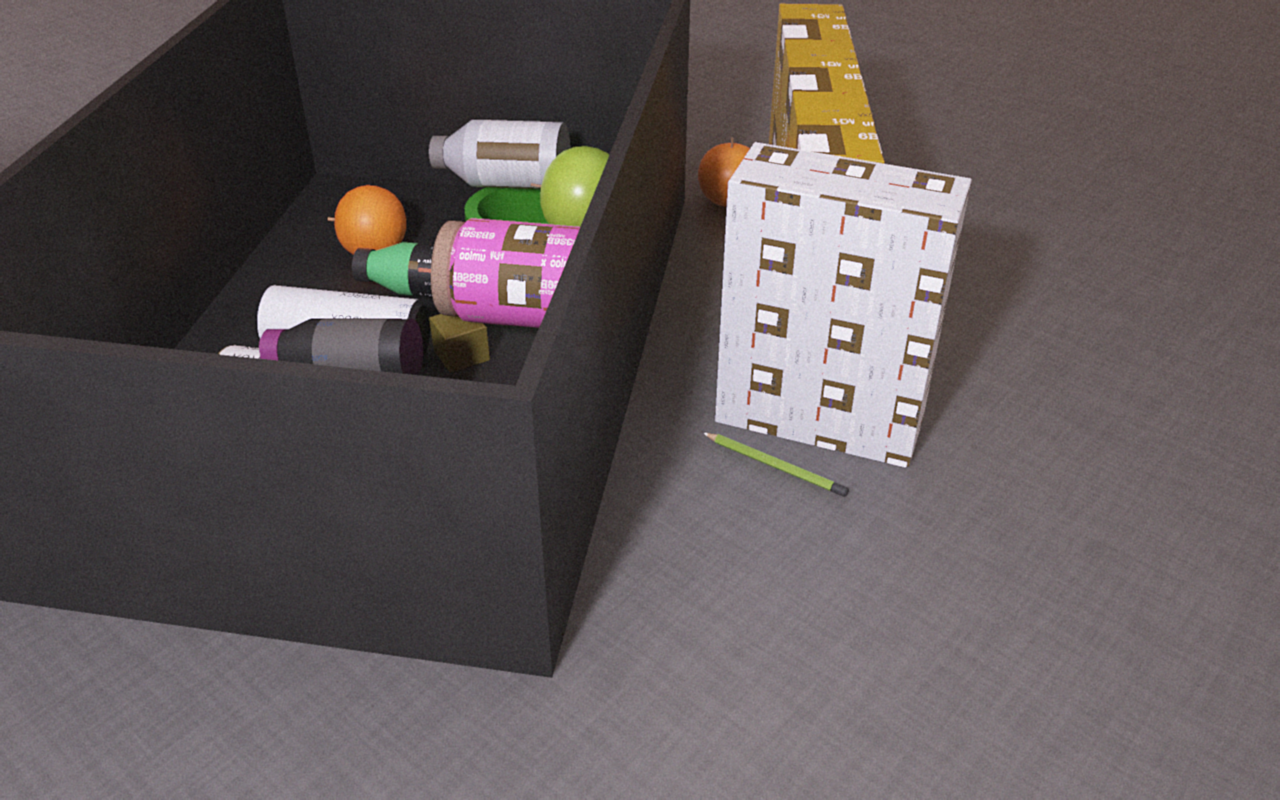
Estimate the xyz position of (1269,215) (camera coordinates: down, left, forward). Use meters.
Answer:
(-0.184, -0.629, 1.147)

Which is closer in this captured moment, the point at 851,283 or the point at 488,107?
the point at 851,283

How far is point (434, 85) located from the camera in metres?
1.121

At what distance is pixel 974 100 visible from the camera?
1355mm

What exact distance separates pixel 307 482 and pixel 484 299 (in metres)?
0.287

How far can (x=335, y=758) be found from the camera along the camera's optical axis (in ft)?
2.179

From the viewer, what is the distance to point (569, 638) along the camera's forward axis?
0.732m

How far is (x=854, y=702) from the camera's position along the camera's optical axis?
69.5 cm

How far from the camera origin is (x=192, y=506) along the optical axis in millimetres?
664

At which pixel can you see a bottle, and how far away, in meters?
(500, 152), 1.040 meters

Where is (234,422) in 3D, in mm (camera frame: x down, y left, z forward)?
(12, 217, 614)

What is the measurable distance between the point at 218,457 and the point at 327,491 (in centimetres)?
6.2

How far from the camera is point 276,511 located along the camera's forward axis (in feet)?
2.146

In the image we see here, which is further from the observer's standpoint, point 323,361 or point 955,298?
point 955,298

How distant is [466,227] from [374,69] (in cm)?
32.1

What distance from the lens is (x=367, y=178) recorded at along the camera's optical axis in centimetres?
119.9

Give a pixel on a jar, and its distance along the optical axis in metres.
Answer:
(498, 270), 0.876 metres

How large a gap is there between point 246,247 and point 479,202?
22.3cm

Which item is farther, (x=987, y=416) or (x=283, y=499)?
(x=987, y=416)
